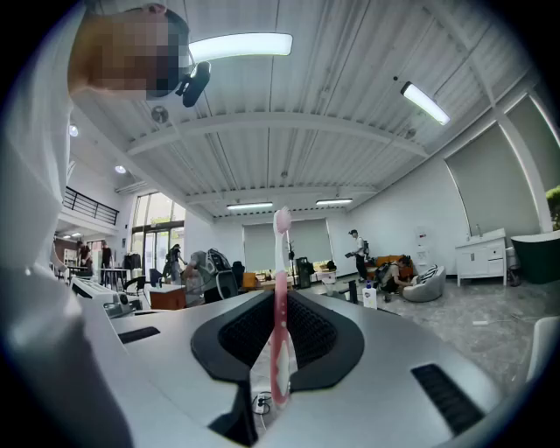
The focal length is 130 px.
### What depth does the camera see pixel (296,202) at? Tell me briefly.
The depth of pixel (296,202) is 14.8 feet.

### How far away from the viewer does pixel (273,116) sit? Use a full sentence.
Seen from the camera, pixel (273,116) lies at a depth of 4.4 feet.

### Which has the larger depth value, pixel (232,177) or pixel (382,245)? Use a full sentence.
Of pixel (232,177) and pixel (382,245), the one farther from the camera is pixel (382,245).

### please estimate depth for pixel (202,139)
Use a full sentence.
In this image, the depth of pixel (202,139) is roughly 5.2 feet.

### Estimate how far from the lens pixel (226,187) is. Tell me briefly.
The depth at pixel (226,187) is 9.9 feet.

### Give the depth of pixel (292,199) relative to the camera. Tell me briefly.
Pixel (292,199) lies at roughly 14.1 feet from the camera.

